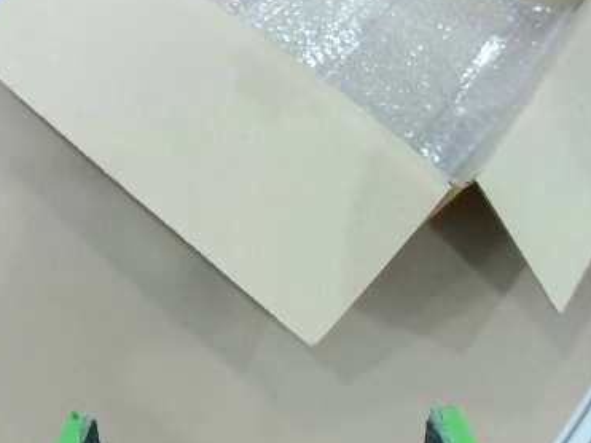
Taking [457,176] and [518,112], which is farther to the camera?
[457,176]

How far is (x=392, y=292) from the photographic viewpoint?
413mm

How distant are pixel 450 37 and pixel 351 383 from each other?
291mm

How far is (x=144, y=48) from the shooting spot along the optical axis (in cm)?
35.4

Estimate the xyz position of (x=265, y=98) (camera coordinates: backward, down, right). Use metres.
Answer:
(-0.342, -0.074, -0.017)

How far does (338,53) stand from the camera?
44.5 centimetres

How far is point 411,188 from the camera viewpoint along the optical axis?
330mm

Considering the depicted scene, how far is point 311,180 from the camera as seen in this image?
34.1 cm

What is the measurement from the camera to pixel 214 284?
400 millimetres

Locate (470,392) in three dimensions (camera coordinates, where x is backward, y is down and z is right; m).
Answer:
(-0.399, 0.123, 0.131)

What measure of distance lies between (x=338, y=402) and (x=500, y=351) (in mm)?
130

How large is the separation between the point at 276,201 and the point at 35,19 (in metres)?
0.221

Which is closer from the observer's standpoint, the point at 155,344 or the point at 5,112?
the point at 155,344

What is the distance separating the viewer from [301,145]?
340mm

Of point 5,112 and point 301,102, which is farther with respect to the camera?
point 5,112

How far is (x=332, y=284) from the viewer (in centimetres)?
34.3

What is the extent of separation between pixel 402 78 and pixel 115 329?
0.288 metres

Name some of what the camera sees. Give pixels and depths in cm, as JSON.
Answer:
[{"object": "box", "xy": [209, 145], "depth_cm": 35.0}]
